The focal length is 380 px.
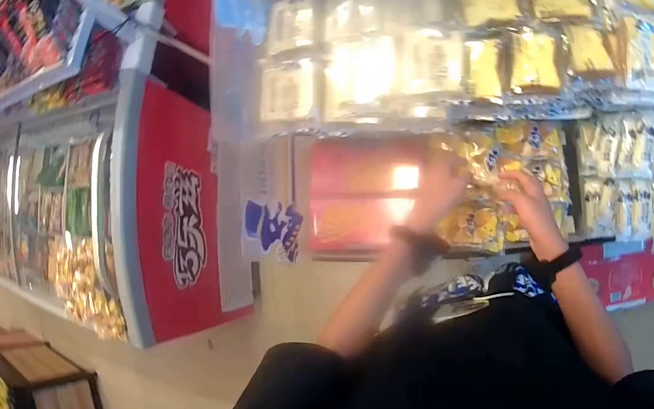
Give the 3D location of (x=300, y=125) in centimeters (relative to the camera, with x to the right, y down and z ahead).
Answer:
(-4.4, -12.5, 59.3)

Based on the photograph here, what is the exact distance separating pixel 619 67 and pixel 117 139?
1223 millimetres

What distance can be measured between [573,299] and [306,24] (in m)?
0.598

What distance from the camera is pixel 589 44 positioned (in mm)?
468

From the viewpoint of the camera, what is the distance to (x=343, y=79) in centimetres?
58.5

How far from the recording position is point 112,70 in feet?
3.086

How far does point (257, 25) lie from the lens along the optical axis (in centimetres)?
61.3

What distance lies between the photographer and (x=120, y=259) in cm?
91.7

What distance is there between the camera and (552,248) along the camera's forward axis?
0.439 metres

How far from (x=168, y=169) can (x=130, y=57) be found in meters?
0.366

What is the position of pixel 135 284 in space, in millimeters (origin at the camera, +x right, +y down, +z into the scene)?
(-550, 241, 954)

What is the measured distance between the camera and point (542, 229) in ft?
1.486

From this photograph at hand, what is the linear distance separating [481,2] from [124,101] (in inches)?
38.38

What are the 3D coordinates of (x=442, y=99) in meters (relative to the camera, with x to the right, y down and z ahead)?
(0.171, -0.156, 0.526)

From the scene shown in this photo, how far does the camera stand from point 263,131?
0.618 meters

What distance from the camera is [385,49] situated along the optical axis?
1.790ft
